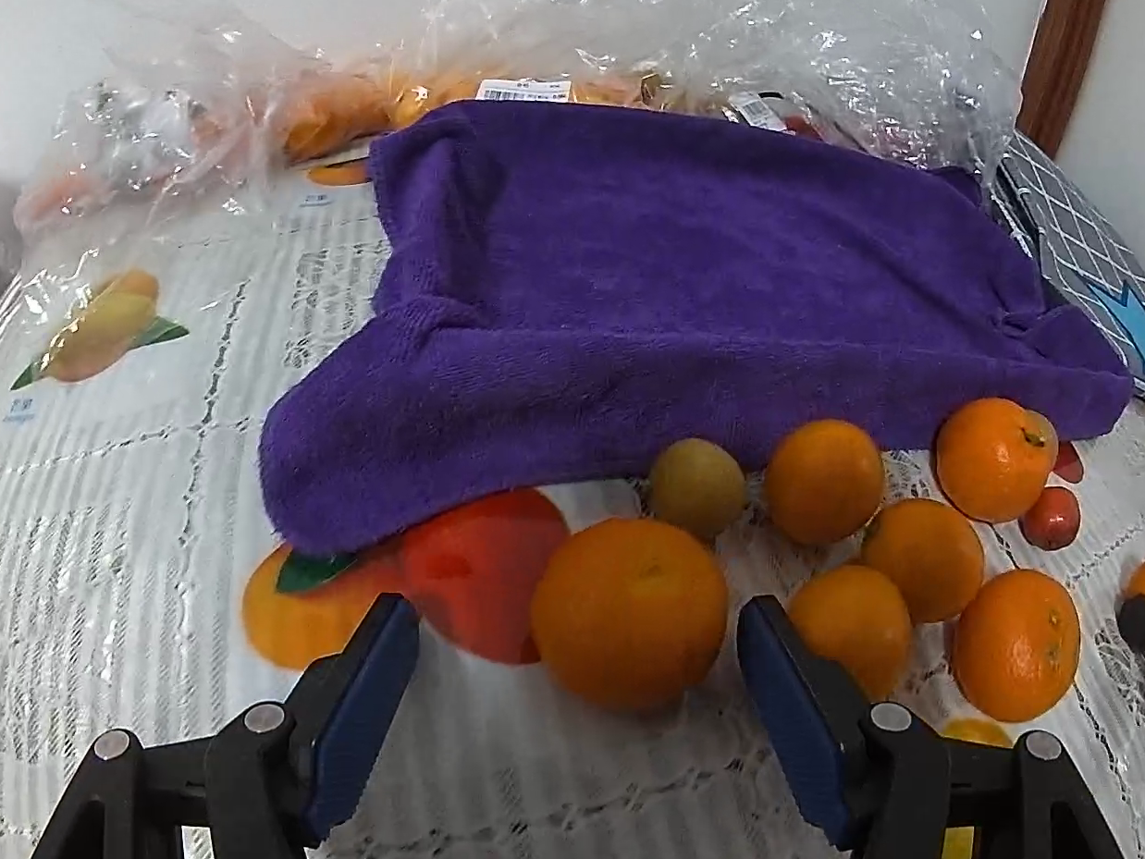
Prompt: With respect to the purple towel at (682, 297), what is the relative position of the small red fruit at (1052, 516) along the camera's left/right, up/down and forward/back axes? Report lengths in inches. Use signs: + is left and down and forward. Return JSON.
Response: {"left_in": -5.0, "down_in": 3.2, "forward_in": -2.4}

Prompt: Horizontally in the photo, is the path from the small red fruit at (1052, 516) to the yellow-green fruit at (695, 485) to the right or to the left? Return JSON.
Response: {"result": "left"}

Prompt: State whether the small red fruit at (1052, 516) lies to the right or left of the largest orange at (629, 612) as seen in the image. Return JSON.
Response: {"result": "right"}

